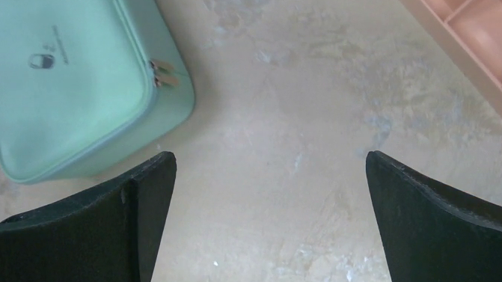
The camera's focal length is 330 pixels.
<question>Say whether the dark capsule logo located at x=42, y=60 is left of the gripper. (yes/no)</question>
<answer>Yes.</answer>
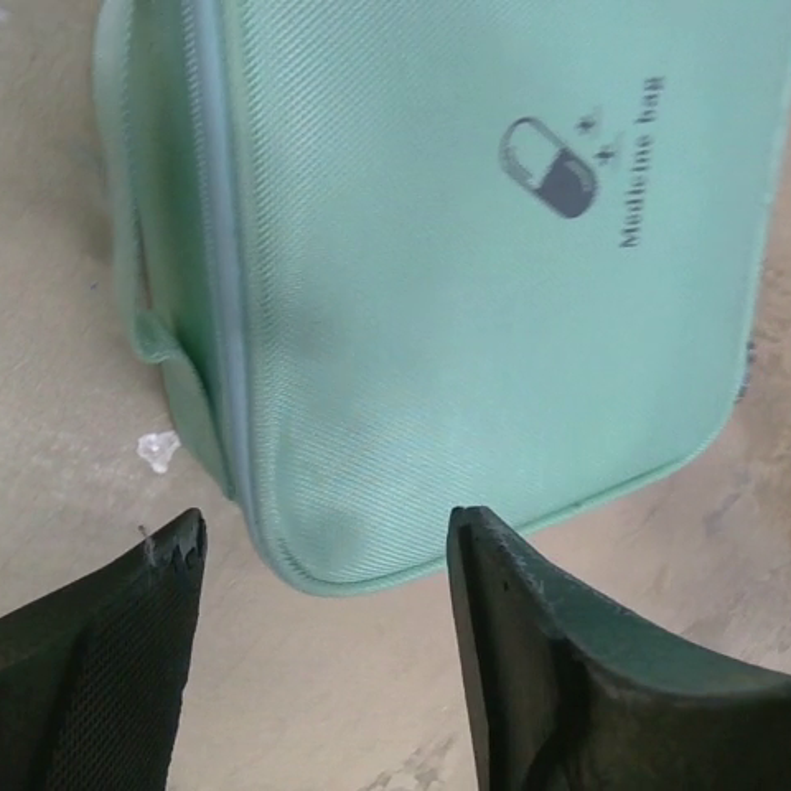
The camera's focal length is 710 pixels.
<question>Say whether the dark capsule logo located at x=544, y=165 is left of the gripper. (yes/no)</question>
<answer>No.</answer>
